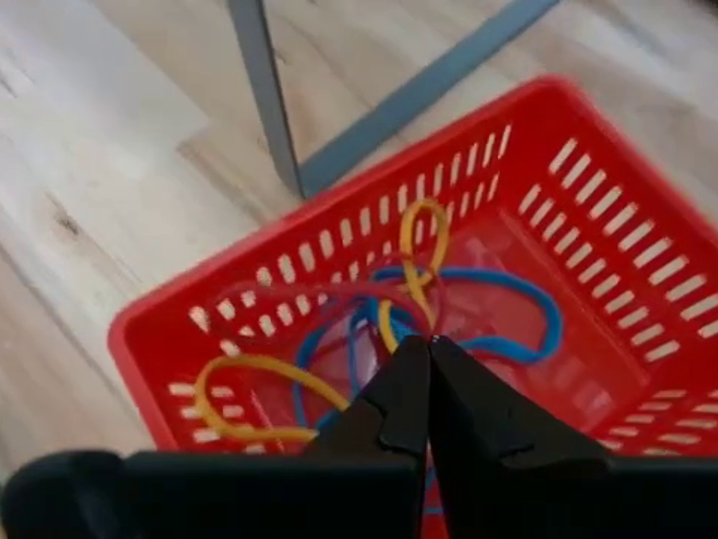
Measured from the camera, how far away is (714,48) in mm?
233

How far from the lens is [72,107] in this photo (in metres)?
0.219

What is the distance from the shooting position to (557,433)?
0.061 metres

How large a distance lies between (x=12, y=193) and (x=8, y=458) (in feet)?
0.342

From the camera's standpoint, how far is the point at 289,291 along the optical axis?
15.2 cm

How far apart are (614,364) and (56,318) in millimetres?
207

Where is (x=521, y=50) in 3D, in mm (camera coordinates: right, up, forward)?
(79, 106, 232)

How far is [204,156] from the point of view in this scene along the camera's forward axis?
0.210 metres

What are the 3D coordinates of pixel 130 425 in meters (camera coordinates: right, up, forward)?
(-0.078, -0.054, 0.169)

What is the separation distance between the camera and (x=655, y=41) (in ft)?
0.769

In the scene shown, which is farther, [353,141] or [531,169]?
[353,141]

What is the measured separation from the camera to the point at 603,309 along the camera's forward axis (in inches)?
6.99

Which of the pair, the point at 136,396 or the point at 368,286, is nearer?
the point at 136,396

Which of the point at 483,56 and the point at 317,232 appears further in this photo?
the point at 483,56

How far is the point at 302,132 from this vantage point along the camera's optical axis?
21.4cm

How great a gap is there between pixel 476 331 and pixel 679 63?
0.573 ft

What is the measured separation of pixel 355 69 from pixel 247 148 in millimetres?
64
